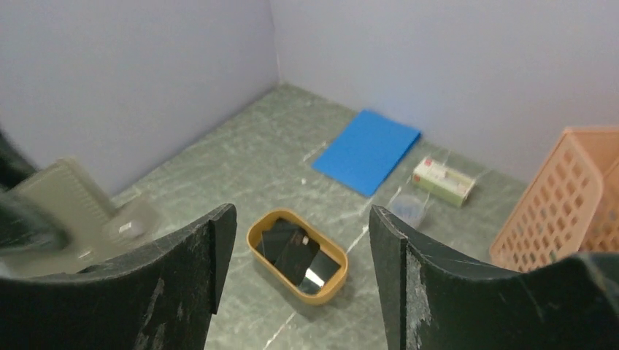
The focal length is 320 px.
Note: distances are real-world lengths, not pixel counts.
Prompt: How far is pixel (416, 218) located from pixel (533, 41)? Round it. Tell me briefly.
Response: I'd say 34 cm.

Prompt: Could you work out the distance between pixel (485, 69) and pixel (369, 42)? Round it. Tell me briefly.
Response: Best guess: 25 cm.

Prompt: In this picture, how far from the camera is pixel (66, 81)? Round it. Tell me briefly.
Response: 58 cm.

